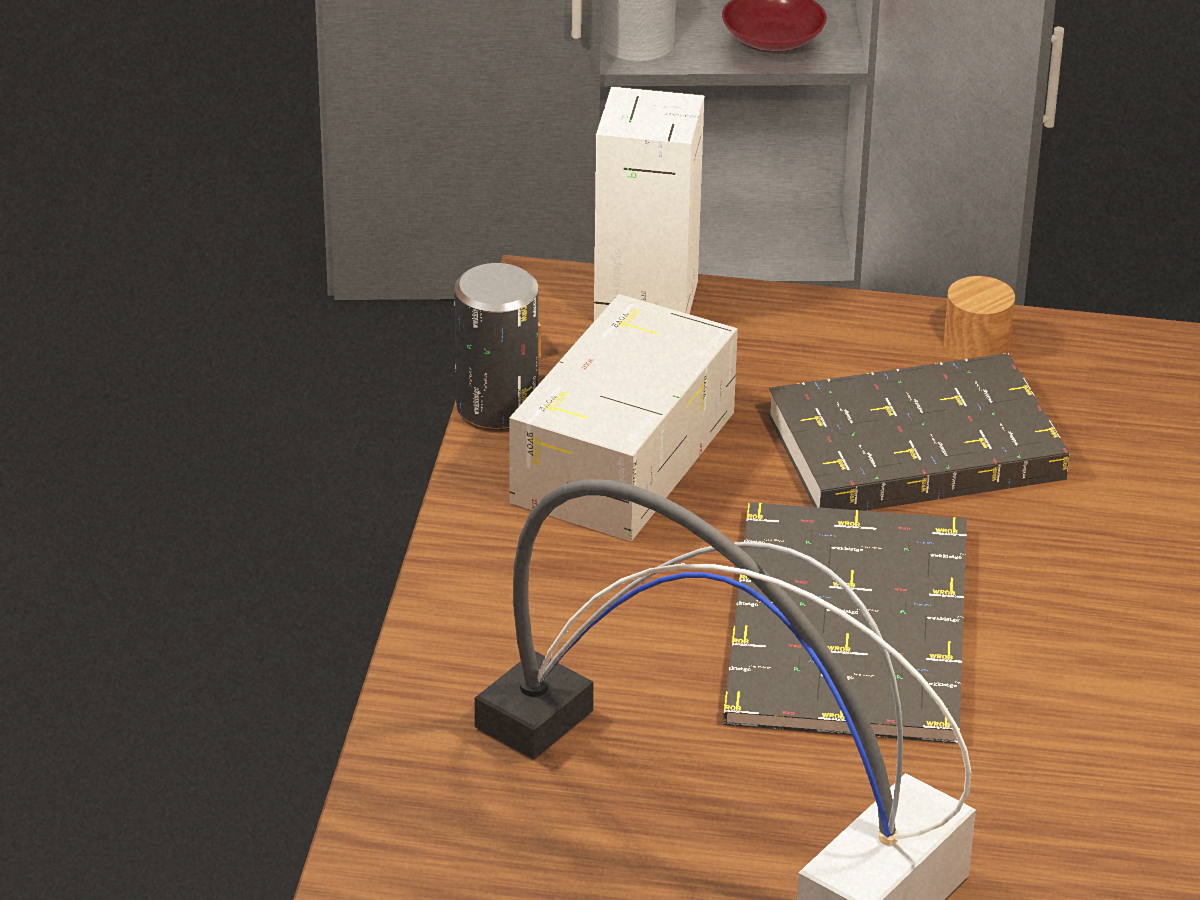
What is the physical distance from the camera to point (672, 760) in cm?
246.3

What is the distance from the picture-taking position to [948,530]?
265.7cm

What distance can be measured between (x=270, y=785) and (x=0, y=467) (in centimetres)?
63.4

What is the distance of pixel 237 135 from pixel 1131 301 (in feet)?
3.880

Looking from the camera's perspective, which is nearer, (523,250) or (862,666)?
(862,666)

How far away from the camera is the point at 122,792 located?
351.7cm

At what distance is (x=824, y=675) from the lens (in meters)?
2.284

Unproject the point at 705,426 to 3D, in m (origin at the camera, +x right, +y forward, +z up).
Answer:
(0.084, 2.743, 0.019)

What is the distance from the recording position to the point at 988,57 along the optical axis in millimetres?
3822

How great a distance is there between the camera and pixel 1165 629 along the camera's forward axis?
2586 mm

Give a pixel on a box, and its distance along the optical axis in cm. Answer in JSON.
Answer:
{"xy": [624, 412], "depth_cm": 265.4}

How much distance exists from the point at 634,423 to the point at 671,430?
0.042m

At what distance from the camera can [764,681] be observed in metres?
2.513

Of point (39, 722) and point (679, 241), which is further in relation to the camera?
point (39, 722)

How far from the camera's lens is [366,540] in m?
3.850

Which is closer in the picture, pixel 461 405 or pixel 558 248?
pixel 461 405

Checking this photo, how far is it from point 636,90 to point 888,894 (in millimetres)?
835

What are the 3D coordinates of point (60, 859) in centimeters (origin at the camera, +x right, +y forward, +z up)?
(-53.6, 343.8, -40.7)
